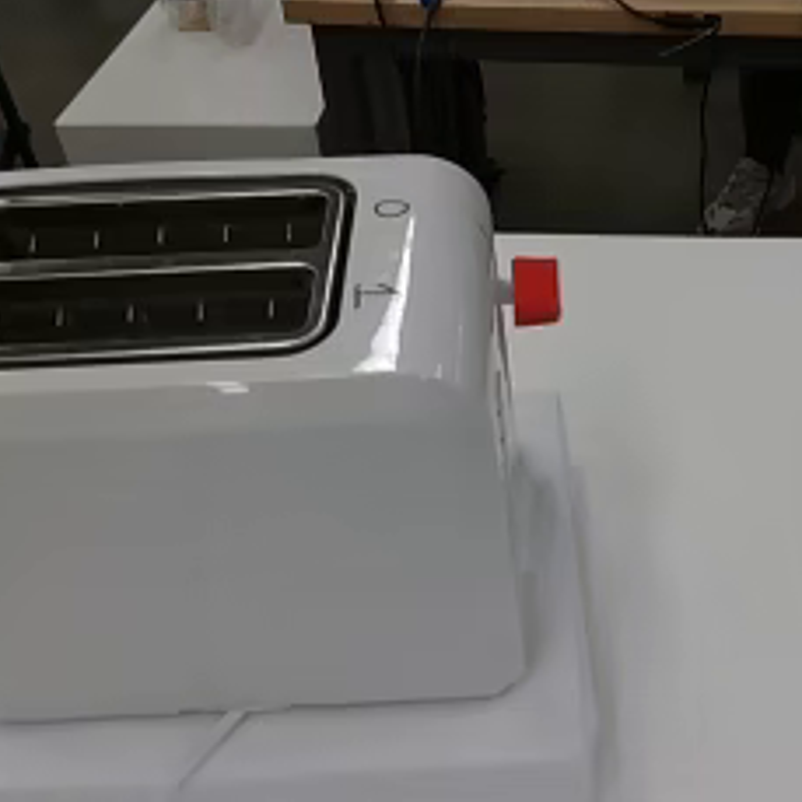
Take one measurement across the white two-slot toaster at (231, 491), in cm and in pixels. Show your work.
Real size: about 21.7 cm
Edges: (217, 166), (241, 705)
Size in pixels = sqrt((241 - 217)^2 + (705 - 166)^2) = 540 px
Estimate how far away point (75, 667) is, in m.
0.418
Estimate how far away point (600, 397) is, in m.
0.632
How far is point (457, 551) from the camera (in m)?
0.381
